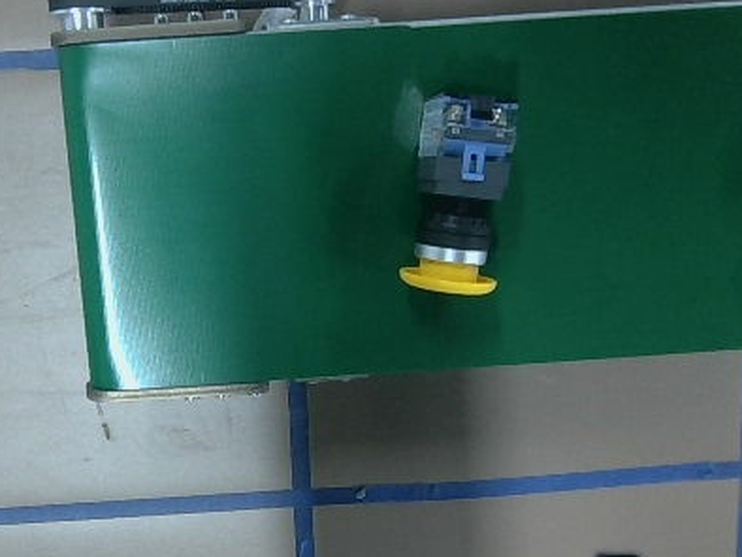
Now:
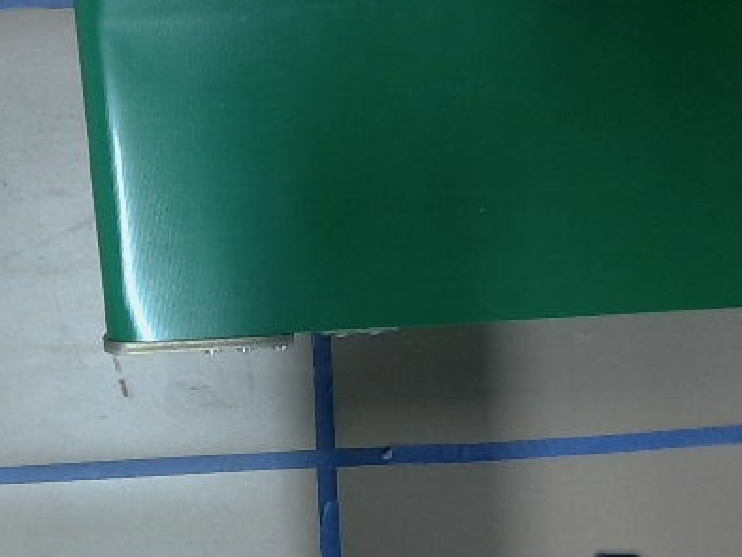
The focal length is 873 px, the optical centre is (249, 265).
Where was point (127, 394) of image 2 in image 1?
[109, 437]
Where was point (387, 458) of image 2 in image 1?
[360, 497]
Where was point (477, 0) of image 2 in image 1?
[438, 69]
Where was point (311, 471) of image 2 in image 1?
[288, 510]
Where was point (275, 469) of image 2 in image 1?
[254, 509]
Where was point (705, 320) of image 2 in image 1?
[661, 363]
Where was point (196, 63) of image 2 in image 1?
[176, 126]
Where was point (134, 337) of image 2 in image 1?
[116, 385]
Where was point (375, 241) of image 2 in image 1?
[346, 293]
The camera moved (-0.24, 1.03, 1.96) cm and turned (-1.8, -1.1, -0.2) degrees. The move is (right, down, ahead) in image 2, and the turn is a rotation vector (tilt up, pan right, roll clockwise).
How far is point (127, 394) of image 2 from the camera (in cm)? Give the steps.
In image 1: (109, 437)
Lens distortion: small
Without the rotation = (109, 437) rotated by (1.8, 1.1, 0.2) degrees = (126, 408)
Disparity in y = 408 - 394 = 14 px
Pixels from centre = 408 - 265 = 143 px
Depth = (focal length * move down - pixels from centre * move ahead) / disparity = (873 * 1.03 - 143 * 1.96) / 14 = (899.19 - 280.28) / 14 = 618.91 / 14 = 44.2 cm
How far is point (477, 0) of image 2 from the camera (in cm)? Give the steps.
In image 1: (438, 69)
Lens distortion: small
Without the rotation = (438, 69) rotated by (1.8, 1.1, 0.2) degrees = (458, 40)
Disparity in y = 40 - 0 = 40 px
Pixels from centre = 40 - 265 = -225 px
Depth = (focal length * move down - pixels from centre * move ahead) / disparity = (873 * 1.03 - (-225) * 1.96) / 40 = (899.19 - (-441)) / 40 = 1340.19 / 40 = 33.5 cm
